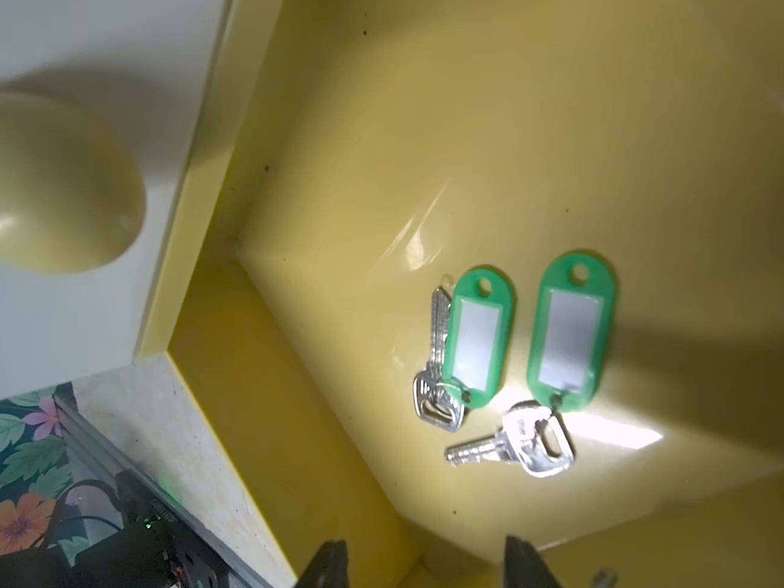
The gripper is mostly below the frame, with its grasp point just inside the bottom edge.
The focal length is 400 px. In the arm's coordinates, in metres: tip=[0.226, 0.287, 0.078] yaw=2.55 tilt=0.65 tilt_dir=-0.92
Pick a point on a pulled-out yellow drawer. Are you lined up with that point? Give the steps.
Pulled-out yellow drawer: pixel (566, 141)
Spot straight below the gripper: (520, 446)
Offset right in the picture ≈ 0.007 m
Offset up in the picture ≈ 0.094 m
Picture right, in the arm's axes = (cos(yaw), sin(yaw)) = (cos(2.55), sin(2.55)) = (-0.830, 0.558)
Picture up, in the arm's axes = (-sin(yaw), cos(yaw)) = (-0.558, -0.830)
Move = offset right × picture right + offset up × picture up = 0.007 × (-0.830, 0.558) + 0.094 × (-0.558, -0.830) = (-0.058, -0.074) m
New position = tip + move = (0.226, 0.287) + (-0.058, -0.074) = (0.168, 0.213) m
Length of the move = √((-0.058)² + (-0.074)²) = 0.094 m
Lined up (within 0.02 m)? 0.094 ≥ 0.02, so no
